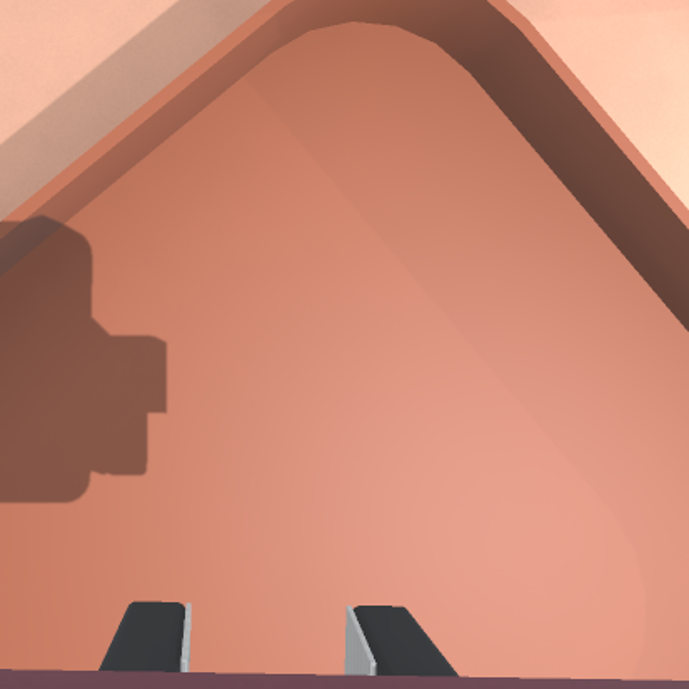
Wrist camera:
[request] Horizontal alignment with the tray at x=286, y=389 requires moving which way, left or right?
A. right
B. left
[reply] A. right
[request] Find the offset of the spot at x=199, y=482 from the fingertip point, expressed in the gripper frame.
[reply] left 1.2 cm, up 0.7 cm and forward 9.1 cm
[request] How much more forward travel do the fingers need to be level with the tray?
A. 9.2 cm
B. 17.0 cm
[reply] A. 9.2 cm
[request] What's the spacing between the jaw tips and the spot at x=222, y=578?
A. 18.4 cm
B. 9.2 cm
[reply] B. 9.2 cm
[request] Up-down offset from the TCP line to the tray, per the wrist camera?
A. up 3.2 cm
B. down 3.2 cm
[reply] A. up 3.2 cm
